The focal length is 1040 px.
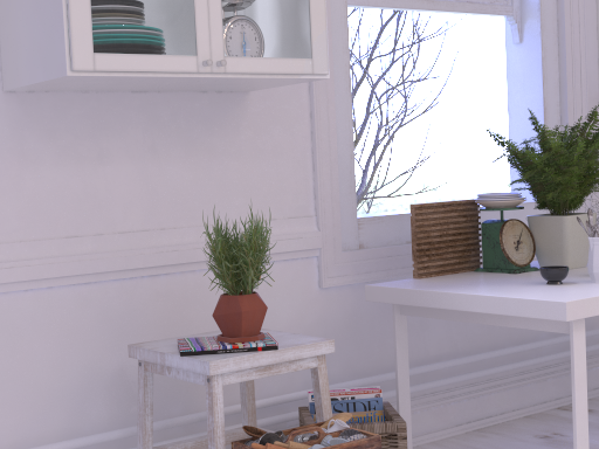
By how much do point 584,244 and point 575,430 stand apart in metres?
0.83

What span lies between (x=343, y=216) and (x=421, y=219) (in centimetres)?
34

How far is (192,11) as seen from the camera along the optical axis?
8.71ft

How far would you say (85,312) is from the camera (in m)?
2.91

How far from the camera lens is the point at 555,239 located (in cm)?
336

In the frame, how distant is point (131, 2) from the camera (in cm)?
254

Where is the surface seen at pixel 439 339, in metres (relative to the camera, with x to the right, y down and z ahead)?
(0.51, 0.42, 3.81)

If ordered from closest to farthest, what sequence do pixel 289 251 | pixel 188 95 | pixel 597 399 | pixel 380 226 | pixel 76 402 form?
pixel 76 402 → pixel 188 95 → pixel 289 251 → pixel 380 226 → pixel 597 399

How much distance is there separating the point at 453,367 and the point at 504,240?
2.35 feet

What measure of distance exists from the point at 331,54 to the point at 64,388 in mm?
1415

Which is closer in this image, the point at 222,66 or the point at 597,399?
the point at 222,66

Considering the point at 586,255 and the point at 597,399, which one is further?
the point at 597,399

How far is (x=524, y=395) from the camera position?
409 cm

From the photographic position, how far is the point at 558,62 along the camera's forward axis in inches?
168

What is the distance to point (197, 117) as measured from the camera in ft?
10.3

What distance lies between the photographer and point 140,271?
9.86ft

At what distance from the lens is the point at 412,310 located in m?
3.18

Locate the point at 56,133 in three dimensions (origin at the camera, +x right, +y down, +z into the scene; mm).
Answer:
(-674, -252, 2846)

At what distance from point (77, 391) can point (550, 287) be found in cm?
136

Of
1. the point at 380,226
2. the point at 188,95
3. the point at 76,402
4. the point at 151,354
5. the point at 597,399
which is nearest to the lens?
the point at 151,354

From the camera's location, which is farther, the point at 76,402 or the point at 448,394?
the point at 448,394

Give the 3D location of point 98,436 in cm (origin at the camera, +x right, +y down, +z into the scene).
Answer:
(-56, 59, 286)

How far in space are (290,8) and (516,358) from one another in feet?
6.12
